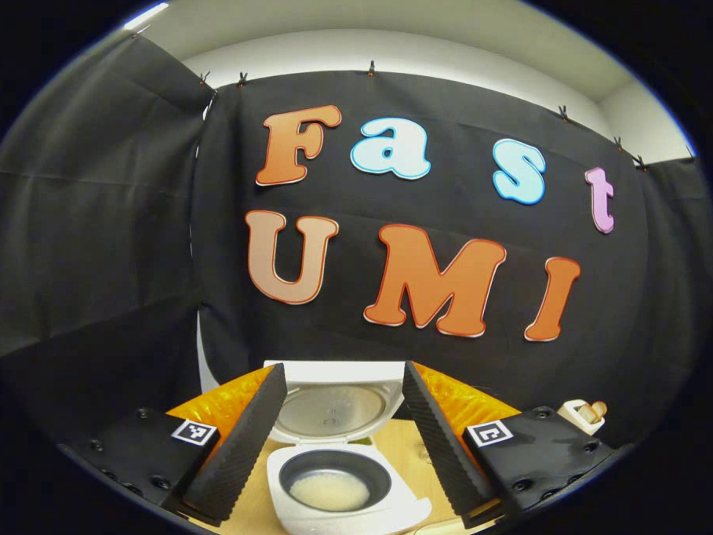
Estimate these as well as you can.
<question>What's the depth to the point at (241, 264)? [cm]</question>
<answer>78.7</answer>
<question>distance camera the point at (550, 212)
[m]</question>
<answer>0.577</answer>
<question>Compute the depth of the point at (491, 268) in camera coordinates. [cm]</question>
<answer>61.7</answer>
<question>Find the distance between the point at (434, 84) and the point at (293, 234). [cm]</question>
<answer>77.8</answer>
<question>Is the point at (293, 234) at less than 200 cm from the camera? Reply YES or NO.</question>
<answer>YES</answer>
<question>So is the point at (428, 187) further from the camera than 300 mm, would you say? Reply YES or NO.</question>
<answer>YES</answer>
